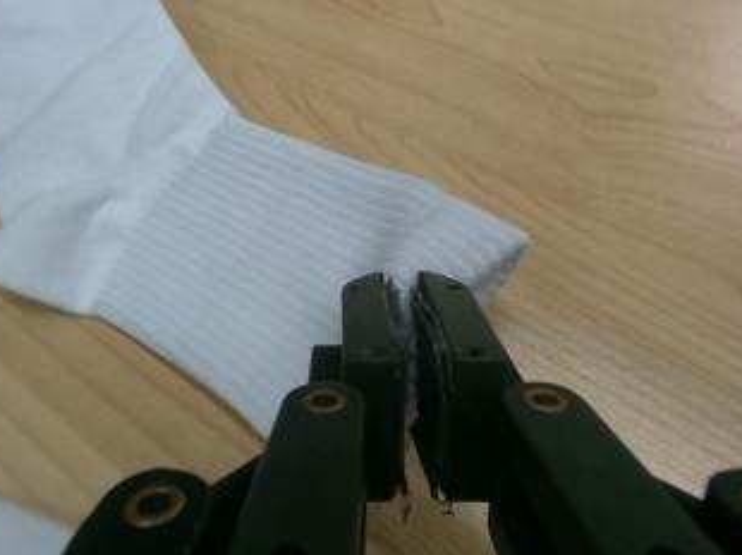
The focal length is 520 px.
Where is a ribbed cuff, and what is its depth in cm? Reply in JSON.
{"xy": [276, 218], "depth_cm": 15.1}
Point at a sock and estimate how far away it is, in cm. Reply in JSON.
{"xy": [192, 228], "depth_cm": 15.6}
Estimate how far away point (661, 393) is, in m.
0.122
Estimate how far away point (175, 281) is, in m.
0.146
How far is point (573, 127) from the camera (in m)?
0.156
